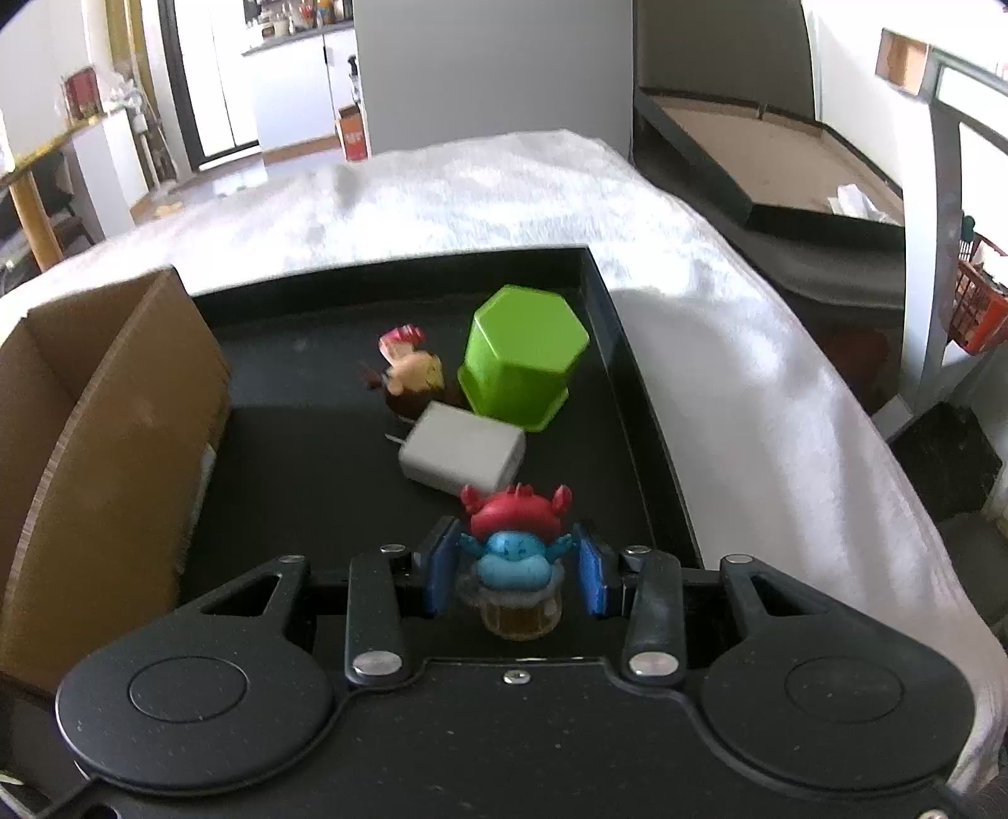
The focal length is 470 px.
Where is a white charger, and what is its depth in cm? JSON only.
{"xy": [453, 447], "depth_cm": 18.7}
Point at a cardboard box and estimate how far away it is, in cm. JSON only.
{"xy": [113, 379], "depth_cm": 12.4}
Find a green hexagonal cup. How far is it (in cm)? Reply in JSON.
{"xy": [526, 336], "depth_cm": 18.6}
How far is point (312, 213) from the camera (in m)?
0.429
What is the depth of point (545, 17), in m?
1.009
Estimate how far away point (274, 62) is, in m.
1.633
